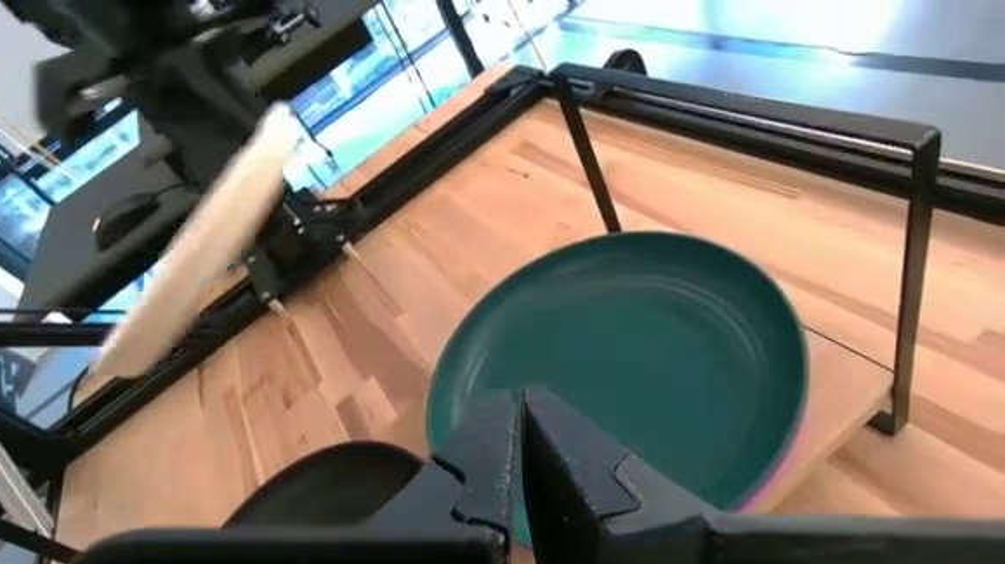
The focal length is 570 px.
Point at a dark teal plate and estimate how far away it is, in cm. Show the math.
Location: (644, 321)
Edge pixels: (465, 322), (806, 393)
Apparent size = sqrt((806 - 465)**2 + (393 - 322)**2) = 348 px
Actual size ~ 19.3 cm
Depth = focal length * actual size / apparent size = 570 * 19.3 / 348 = 31.6 cm
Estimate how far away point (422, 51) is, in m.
3.28
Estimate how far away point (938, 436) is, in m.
0.28
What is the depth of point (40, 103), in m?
0.30
